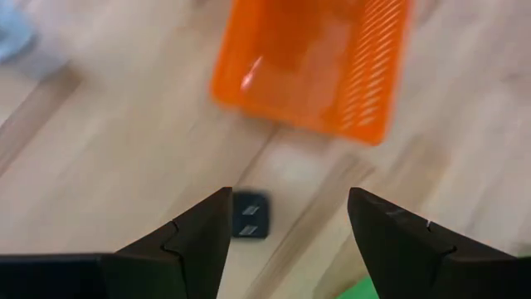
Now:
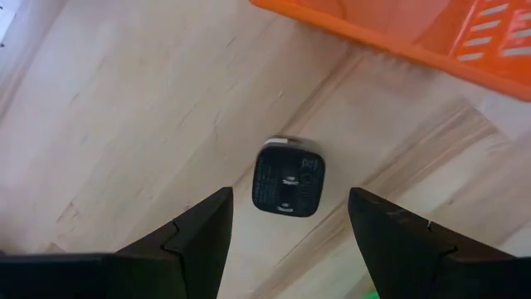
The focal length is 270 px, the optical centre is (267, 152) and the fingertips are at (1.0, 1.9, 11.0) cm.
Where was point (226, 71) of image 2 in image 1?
[192, 146]
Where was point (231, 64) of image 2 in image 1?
[195, 141]
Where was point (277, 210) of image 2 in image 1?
[242, 235]
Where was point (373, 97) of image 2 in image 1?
[294, 159]
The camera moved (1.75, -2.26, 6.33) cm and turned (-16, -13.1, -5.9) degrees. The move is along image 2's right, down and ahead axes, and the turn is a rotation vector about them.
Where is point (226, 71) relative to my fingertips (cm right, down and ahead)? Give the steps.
In image 1: (192, 146)
Lens distortion: small
Without the rotation = (192, 146) rotated by (16, 13.1, 5.9) degrees = (259, 65)
Shift in x = 259 - 226 = 33 px
Pixels from centre = 259 - 267 = -8 px
Depth = (focal length * move right - pixels from centre * move ahead) / shift = (270 * 1.75 - (-8) * 6.33) / 33 = (472.5 - (-50.64)) / 33 = 523.14 / 33 = 15.9 cm
Right of the camera = (x - centre x) * depth / focal length = (226 - 267) * 15.9 / 270 = -2.4 cm
Down from the camera = (y - centre y) * depth / focal length = (71 - 152) * 15.9 / 270 = -4.8 cm
Offset = (right, down, depth) - fingertips = (-2.4, -4.8, 15.9) - (1.0, 1.9, 11.0) = (-3.4, -6.7, 4.9) cm
Is that point where the fingertips would close? no
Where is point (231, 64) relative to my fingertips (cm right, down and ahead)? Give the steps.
In image 1: (195, 141)
Lens distortion: small
Without the rotation = (195, 141) rotated by (16, 13.1, 5.9) degrees = (262, 60)
Shift in x = 262 - 231 = 31 px
Pixels from centre = 262 - 267 = -5 px
Depth = (focal length * move right - pixels from centre * move ahead) / shift = (270 * 1.75 - (-5) * 6.33) / 31 = (472.5 - (-31.65)) / 31 = 504.15 / 31 = 16.3 cm
Right of the camera = (x - centre x) * depth / focal length = (231 - 267) * 16.3 / 270 = -2.2 cm
Down from the camera = (y - centre y) * depth / focal length = (64 - 152) * 16.3 / 270 = -5.3 cm
Offset = (right, down, depth) - fingertips = (-2.2, -5.3, 16.3) - (1.0, 1.9, 11.0) = (-3.2, -7.2, 5.3) cm
Is that point where the fingertips would close? no
